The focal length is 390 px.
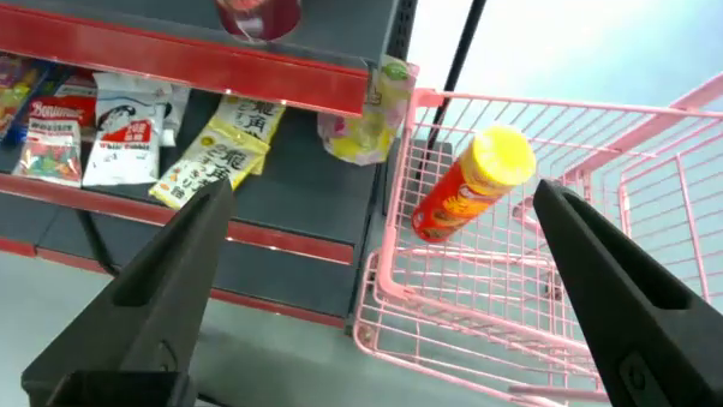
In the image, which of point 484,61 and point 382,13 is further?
point 484,61

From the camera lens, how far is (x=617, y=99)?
5.287ft

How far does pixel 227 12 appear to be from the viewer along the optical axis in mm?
281

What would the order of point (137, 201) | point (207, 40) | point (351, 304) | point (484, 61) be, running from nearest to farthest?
point (207, 40), point (137, 201), point (351, 304), point (484, 61)

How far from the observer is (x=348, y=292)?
3.335 feet

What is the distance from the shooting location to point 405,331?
1.09 metres

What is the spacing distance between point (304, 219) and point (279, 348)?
558mm

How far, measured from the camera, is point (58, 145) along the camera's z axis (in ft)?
2.28

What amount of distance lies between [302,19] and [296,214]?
16.54 inches

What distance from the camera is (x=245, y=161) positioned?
0.70 metres

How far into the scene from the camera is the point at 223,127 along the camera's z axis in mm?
736

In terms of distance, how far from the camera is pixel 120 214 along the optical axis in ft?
2.33

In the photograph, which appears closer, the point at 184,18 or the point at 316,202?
the point at 184,18

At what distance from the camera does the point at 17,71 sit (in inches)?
29.73

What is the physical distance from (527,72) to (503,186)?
1435mm

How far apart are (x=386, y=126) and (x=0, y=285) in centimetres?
120.4

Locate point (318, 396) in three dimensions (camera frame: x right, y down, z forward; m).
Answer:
(-0.114, 0.516, 1.040)

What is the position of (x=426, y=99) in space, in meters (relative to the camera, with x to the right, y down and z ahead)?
(0.090, -0.144, 0.548)

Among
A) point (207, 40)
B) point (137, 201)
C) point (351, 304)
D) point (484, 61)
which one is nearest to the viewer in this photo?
point (207, 40)

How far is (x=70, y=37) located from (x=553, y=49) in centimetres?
181.8

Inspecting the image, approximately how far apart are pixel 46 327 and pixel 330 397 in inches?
31.73

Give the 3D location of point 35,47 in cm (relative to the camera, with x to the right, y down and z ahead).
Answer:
(-27.7, -13.3, 32.8)

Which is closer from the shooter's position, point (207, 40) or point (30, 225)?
point (207, 40)
